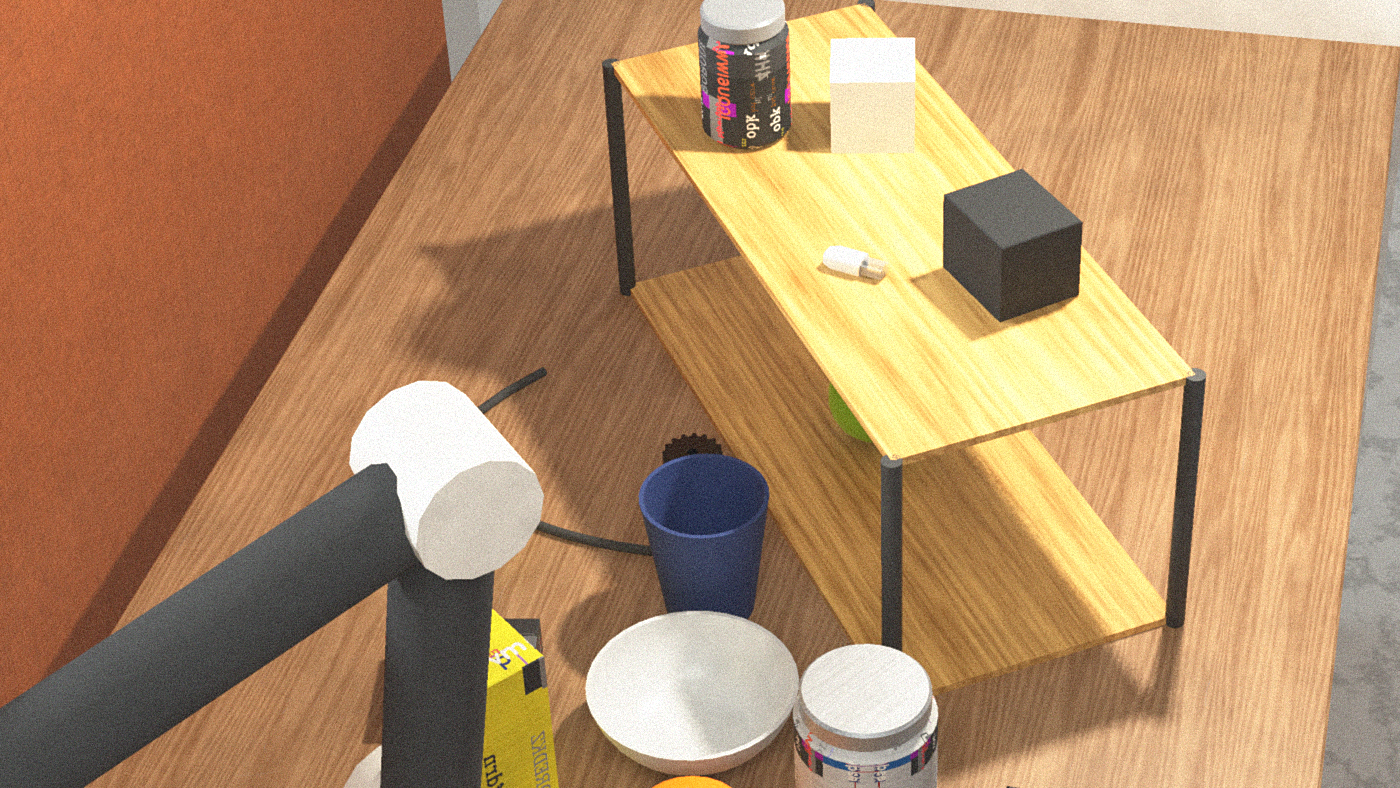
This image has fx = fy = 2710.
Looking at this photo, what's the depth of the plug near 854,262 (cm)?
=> 175
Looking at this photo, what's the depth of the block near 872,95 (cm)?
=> 184
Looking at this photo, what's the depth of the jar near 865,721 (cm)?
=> 156
